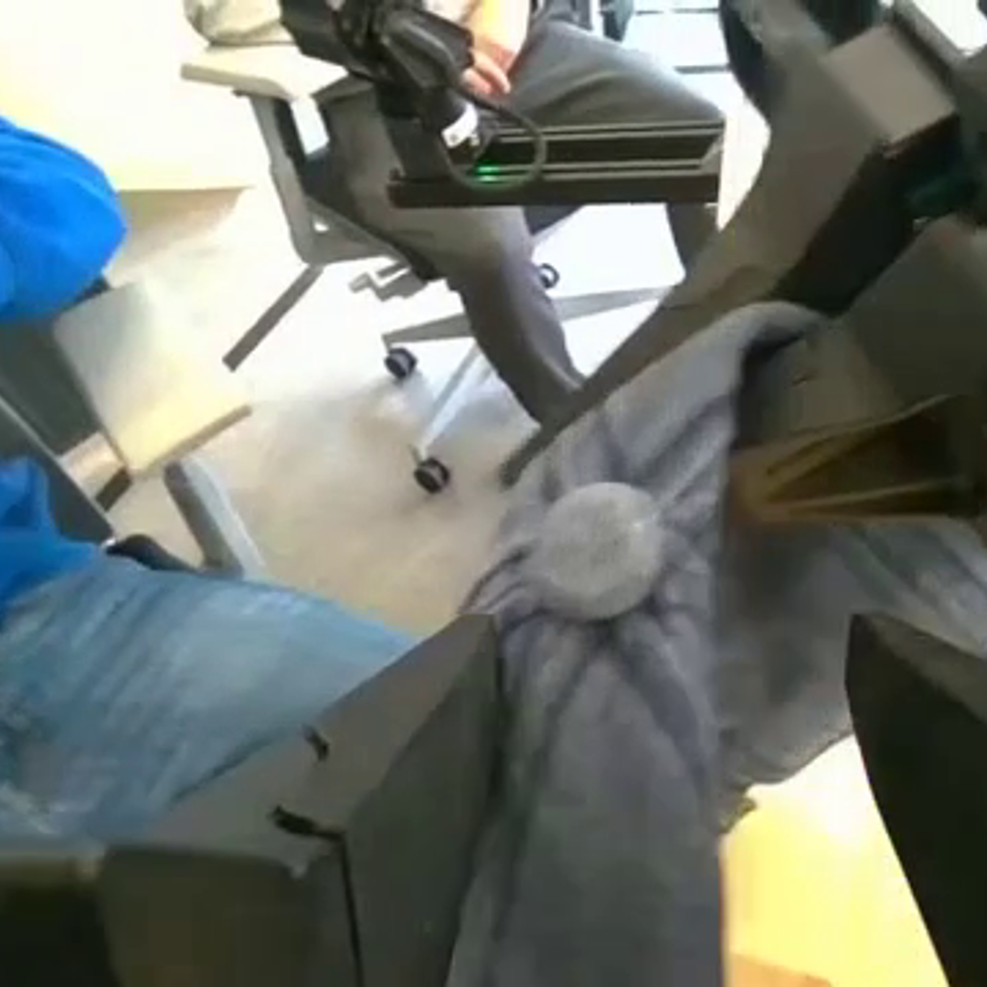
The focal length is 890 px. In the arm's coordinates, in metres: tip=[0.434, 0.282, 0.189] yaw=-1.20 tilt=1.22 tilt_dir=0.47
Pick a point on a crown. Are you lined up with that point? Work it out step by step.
Crown: at (593, 684)
Where the gripper would land if lowered straight down: (681, 645)
Offset right in the picture ≈ -0.009 m
Offset up in the picture ≈ -0.007 m
Picture right, in the arm's axes = (cos(yaw), sin(yaw)) = (cos(-1.20), sin(-1.20)) = (0.362, -0.932)
Picture up, in the arm's axes = (-sin(yaw), cos(yaw)) = (0.932, 0.362)
Move = offset right * picture right + offset up * picture up = -0.009 * (0.362, -0.932) + (-0.007) * (0.932, 0.362) = (-0.010, 0.006) m
Goal = tip + move = (0.434, 0.282) + (-0.010, 0.006) = (0.424, 0.288) m
Distance to move = sqrt((-0.010)^2 + 0.006^2) = 0.012 m
Lined up (within 0.02 m)? 0.012 < 0.02, so yes
